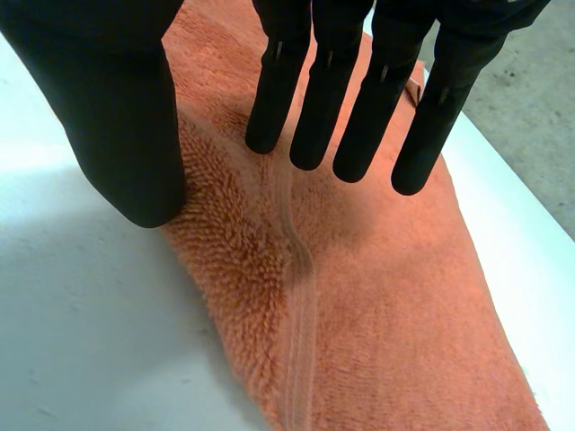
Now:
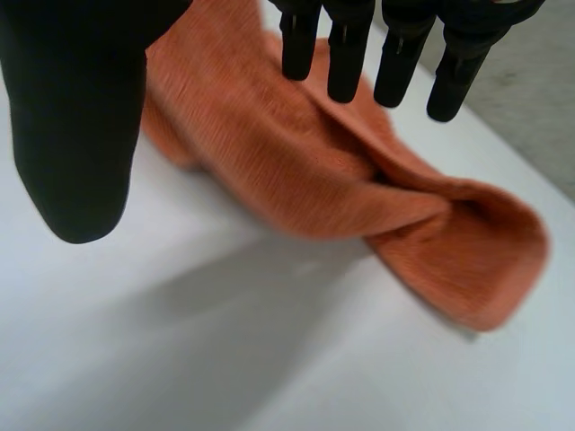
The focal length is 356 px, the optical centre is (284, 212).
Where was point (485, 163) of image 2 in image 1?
[481, 170]
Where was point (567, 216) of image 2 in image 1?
[560, 240]
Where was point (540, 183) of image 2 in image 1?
[531, 200]
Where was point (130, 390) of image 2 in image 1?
out of view
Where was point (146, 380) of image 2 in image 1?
out of view
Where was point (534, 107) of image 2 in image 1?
[532, 114]
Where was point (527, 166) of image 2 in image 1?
[518, 180]
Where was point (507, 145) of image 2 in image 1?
[497, 153]
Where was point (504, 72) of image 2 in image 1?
[505, 70]
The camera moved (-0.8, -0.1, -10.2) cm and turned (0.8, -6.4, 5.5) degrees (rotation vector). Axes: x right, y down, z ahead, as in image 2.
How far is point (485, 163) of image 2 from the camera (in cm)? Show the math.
Match in image 1: (481, 170)
Lens distortion: small
Without the rotation = (481, 170) rotated by (-0.8, 6.4, -5.5) degrees = (531, 150)
Parallax in x = 531 − 485 = 46 px
Pixels from centre = 531 − 284 = 247 px
Depth = (focal length × move right − pixels from centre × move ahead) ÷ parallax = (356 × (-0.8) − 247 × (-10.2)) ÷ 46 = (-284.8 − (-2519.4)) ÷ 46 = 2234.6 ÷ 46 = 48.6 cm
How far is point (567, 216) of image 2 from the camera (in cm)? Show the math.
Match in image 1: (560, 240)
Lens distortion: small
Without the rotation = (560, 240) rotated by (-0.8, 6.4, -5.5) degrees = (632, 217)
Parallax in x = 632 − 567 = 65 px
Pixels from centre = 632 − 284 = 348 px
Depth = (focal length × move right − pixels from centre × move ahead) ÷ parallax = (356 × (-0.8) − 348 × (-10.2)) ÷ 65 = (-284.8 − (-3549.6)) ÷ 65 = 3264.8 ÷ 65 = 50.2 cm
